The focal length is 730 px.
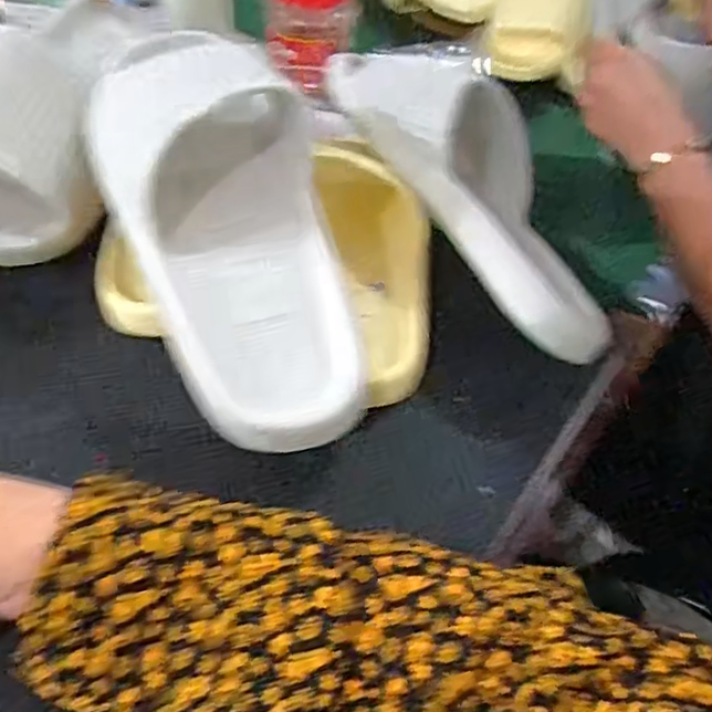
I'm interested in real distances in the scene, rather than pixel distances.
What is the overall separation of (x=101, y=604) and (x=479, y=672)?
0.139 meters

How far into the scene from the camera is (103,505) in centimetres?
27.0

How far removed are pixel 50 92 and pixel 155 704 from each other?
344 millimetres

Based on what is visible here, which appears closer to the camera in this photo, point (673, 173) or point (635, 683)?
point (635, 683)

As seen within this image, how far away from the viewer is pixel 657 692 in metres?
0.250

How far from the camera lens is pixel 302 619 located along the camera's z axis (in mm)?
263

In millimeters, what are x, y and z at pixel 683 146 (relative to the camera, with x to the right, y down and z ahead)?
(262, -168, 580)

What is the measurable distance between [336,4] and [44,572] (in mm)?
673

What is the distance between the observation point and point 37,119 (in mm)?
429

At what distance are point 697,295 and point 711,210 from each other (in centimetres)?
6.8

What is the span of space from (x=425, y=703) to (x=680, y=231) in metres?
0.459

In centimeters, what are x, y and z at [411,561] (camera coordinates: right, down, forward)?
(2.2, 8.1, 28.8)

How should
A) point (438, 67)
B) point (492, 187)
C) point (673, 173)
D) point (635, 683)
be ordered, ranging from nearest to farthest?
1. point (635, 683)
2. point (438, 67)
3. point (492, 187)
4. point (673, 173)

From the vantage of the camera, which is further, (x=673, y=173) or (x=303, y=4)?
(x=303, y=4)

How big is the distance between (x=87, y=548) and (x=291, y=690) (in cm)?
8.8

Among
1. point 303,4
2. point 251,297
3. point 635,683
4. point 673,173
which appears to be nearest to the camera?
point 635,683

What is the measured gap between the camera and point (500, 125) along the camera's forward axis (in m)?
0.505

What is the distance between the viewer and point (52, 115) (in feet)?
1.411

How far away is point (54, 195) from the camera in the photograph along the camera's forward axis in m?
0.438

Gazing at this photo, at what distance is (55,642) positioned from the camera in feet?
0.855

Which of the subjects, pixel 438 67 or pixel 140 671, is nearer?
pixel 140 671

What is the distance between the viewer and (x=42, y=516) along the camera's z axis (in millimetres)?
264

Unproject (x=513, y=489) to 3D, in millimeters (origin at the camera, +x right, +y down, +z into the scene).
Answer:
(83, 70, 382)
